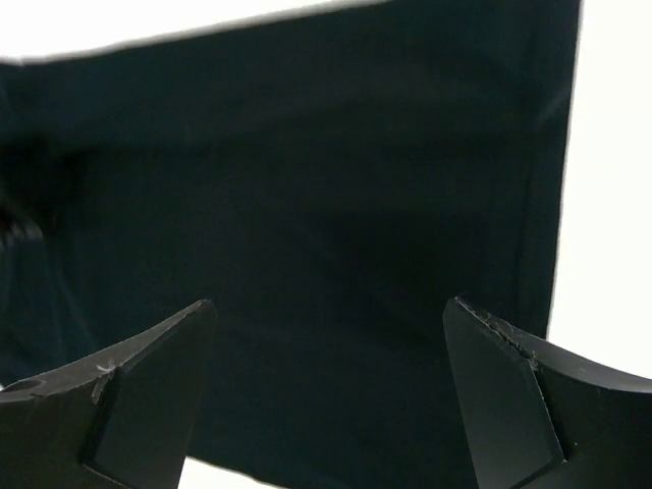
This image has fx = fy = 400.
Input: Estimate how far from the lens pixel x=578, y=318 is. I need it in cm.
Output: 24.8 centimeters
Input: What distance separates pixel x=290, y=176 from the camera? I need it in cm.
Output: 31.2 centimeters
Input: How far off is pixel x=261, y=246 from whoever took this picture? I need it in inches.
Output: 12.9 inches
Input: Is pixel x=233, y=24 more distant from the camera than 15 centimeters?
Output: yep
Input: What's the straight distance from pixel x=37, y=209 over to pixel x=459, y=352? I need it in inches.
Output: 15.6 inches
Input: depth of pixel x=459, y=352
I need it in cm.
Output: 12.8 centimeters
